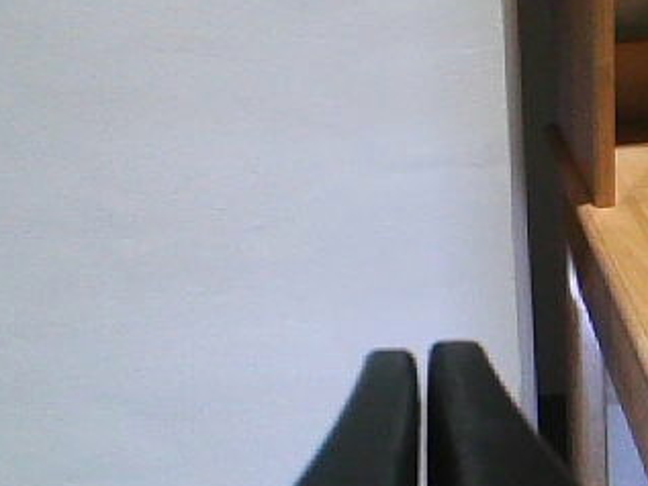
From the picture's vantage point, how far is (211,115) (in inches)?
30.68

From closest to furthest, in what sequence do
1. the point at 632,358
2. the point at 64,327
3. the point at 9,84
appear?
the point at 632,358 < the point at 9,84 < the point at 64,327

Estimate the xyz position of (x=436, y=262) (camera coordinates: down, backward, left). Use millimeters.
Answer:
(16, -815, -91)

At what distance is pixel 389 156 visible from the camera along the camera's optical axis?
78.1cm

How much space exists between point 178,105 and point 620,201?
0.353 m

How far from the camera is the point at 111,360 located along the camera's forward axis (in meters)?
0.874

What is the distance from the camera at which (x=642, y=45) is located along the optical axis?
944 millimetres

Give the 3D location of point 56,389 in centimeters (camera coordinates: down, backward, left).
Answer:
(12.0, -88.9, 22.1)

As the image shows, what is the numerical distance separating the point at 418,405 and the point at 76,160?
73.1 centimetres

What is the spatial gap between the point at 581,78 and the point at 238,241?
30.5cm

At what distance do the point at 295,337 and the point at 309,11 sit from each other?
0.274 meters

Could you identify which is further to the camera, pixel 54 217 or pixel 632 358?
pixel 54 217

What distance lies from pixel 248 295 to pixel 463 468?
2.472 ft

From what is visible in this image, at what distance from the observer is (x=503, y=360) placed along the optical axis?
84.5 cm

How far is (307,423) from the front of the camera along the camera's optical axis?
889mm

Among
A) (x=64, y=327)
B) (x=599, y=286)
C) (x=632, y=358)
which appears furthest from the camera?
(x=64, y=327)

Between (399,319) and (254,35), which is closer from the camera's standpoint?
(254,35)

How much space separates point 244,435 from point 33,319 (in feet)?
0.656

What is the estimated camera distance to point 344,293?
2.736 feet

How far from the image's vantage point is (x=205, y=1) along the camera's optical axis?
743mm

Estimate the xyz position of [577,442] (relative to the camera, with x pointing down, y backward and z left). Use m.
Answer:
(0.182, -0.931, -0.233)

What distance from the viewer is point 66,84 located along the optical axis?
2.553ft

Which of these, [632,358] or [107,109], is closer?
[632,358]
